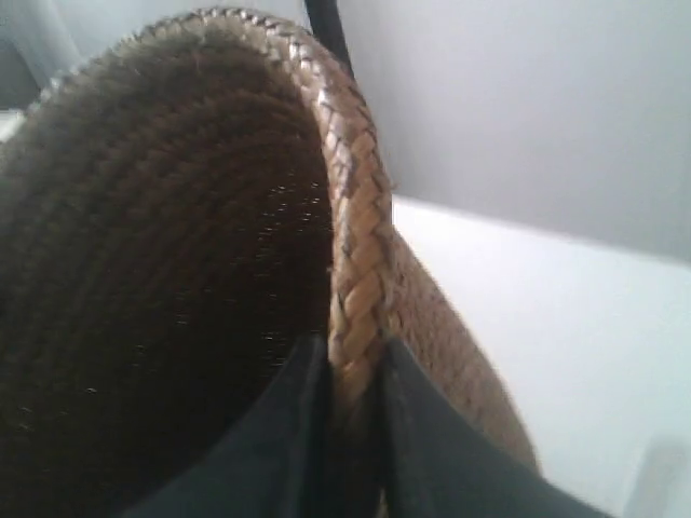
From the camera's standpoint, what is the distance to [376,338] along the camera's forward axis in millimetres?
97

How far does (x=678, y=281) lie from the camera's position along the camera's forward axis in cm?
44.2

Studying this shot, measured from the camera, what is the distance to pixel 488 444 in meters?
0.077

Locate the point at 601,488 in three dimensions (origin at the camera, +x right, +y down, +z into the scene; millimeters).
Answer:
(152, 149, 318)

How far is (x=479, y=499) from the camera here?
0.063m

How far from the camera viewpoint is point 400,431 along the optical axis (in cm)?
8.2

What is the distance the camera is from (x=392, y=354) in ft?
0.344

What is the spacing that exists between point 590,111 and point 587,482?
50.4cm

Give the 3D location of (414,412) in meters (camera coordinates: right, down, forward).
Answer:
(0.011, 0.028, 0.085)

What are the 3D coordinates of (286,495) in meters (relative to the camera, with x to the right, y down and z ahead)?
(-0.007, 0.030, 0.063)

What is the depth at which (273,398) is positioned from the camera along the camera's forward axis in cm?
8.8

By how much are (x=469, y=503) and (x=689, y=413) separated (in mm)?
356

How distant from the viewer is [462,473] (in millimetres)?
69

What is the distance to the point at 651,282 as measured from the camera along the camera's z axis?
44.9 centimetres
